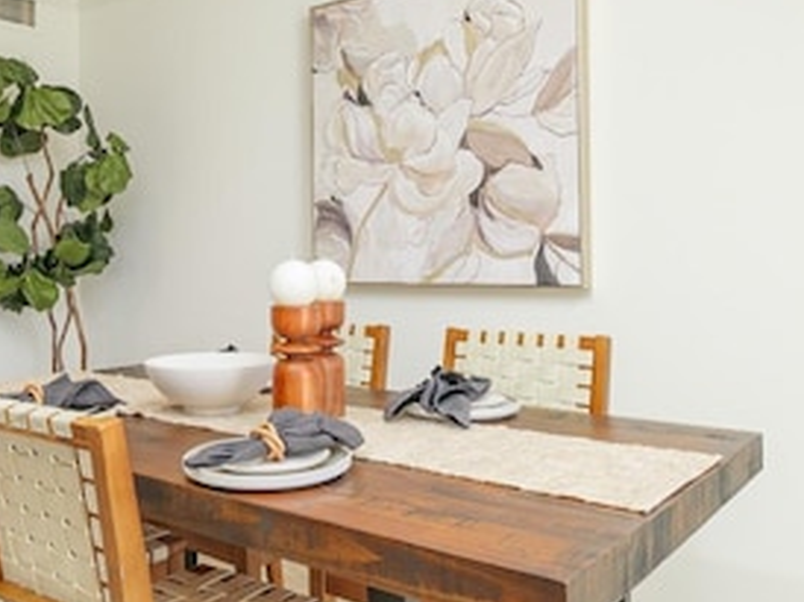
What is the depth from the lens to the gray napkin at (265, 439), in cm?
137.9
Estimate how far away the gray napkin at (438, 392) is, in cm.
176.9
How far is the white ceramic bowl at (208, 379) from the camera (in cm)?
179.3
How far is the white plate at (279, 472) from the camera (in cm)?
126.8
